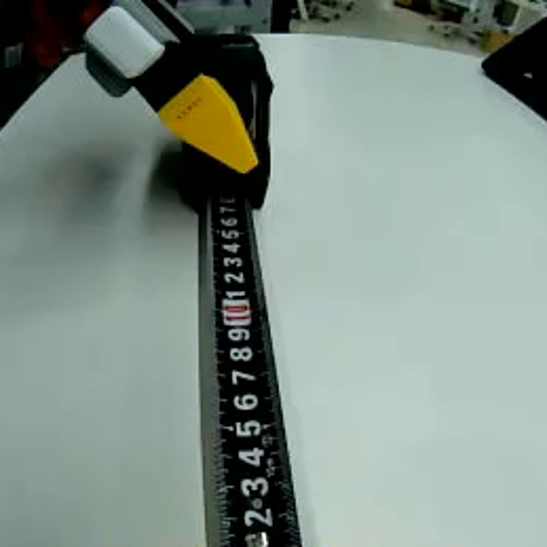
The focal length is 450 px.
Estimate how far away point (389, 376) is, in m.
0.173
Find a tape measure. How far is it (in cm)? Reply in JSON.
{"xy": [258, 545], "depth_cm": 11.2}
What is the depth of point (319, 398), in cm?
16.6
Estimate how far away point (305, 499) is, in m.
0.142
